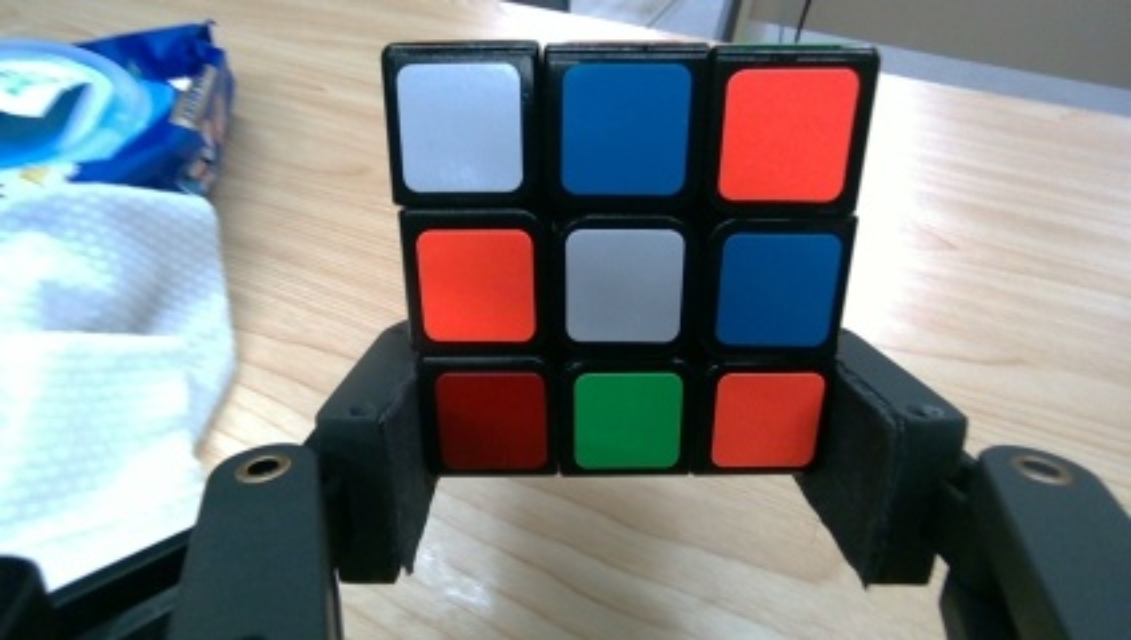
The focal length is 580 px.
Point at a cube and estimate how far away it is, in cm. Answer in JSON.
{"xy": [628, 241], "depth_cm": 7.4}
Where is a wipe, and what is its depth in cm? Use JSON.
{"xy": [92, 374], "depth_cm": 15.2}
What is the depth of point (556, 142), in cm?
7.0
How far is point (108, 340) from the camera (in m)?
0.155
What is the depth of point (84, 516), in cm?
15.1
